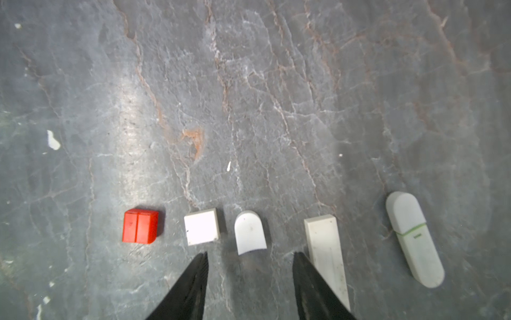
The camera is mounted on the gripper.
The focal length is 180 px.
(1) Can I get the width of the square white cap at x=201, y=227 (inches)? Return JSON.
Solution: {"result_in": 0.8}
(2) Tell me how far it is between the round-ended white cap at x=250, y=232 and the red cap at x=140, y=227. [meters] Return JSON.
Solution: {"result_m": 0.063}
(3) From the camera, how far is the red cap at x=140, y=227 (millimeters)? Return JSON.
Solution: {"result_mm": 102}
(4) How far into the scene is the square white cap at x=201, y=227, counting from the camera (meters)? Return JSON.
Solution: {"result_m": 0.104}
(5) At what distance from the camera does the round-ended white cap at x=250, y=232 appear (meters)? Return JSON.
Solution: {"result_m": 0.105}
